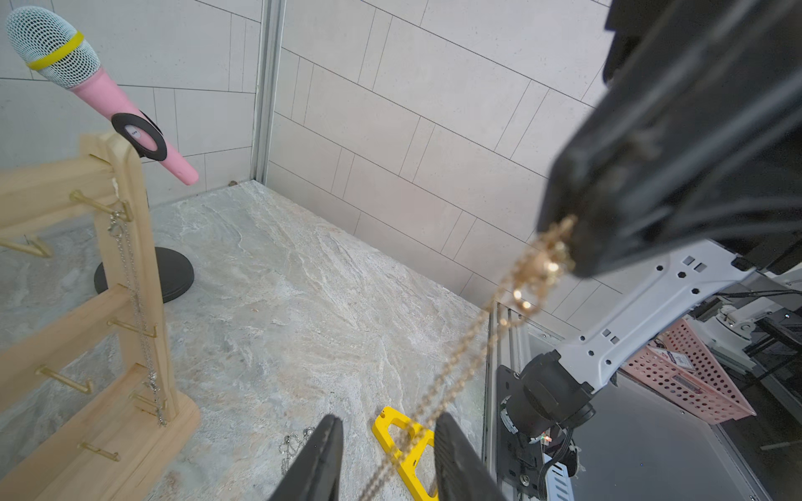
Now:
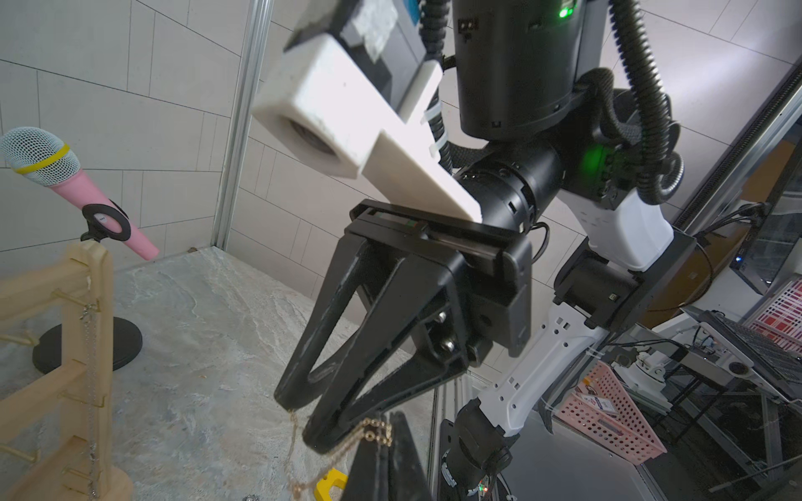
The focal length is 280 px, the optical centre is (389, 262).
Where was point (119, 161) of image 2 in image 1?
[148, 76]
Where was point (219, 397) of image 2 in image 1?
[272, 331]
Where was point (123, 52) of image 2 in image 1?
out of view
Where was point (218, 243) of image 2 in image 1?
[257, 177]
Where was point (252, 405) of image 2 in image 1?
[305, 340]
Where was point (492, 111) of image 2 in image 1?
moved
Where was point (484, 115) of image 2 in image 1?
moved
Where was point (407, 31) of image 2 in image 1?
out of view
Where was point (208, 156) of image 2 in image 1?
[240, 74]
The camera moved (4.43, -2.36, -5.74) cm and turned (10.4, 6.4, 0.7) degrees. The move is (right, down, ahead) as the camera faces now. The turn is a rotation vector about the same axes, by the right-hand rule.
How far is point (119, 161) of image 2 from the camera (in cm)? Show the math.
Match in image 1: (148, 76)
Lens distortion: small, but non-square pixels can throw off triangulation
Depth ~ 50.9 cm
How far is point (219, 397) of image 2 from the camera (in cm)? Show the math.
Match in image 1: (272, 331)
Lens distortion: small, but non-square pixels can throw off triangulation
Depth ~ 43.7 cm
